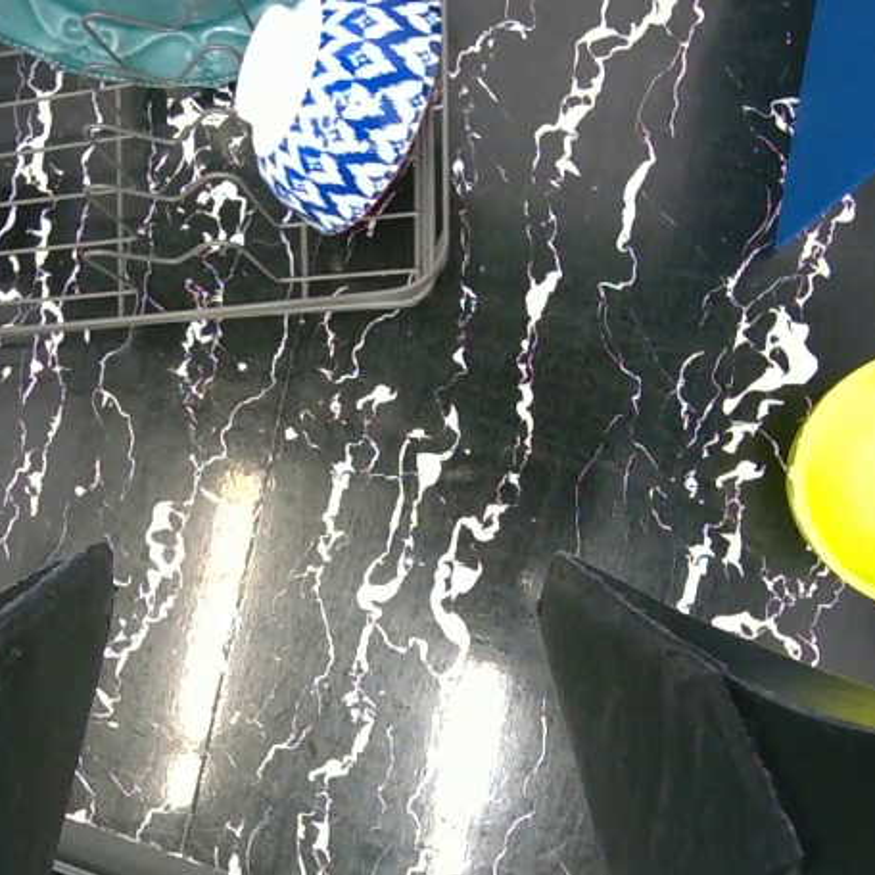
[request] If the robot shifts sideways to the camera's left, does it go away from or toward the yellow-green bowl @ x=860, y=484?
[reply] away from
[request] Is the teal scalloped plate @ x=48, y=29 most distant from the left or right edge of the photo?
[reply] right
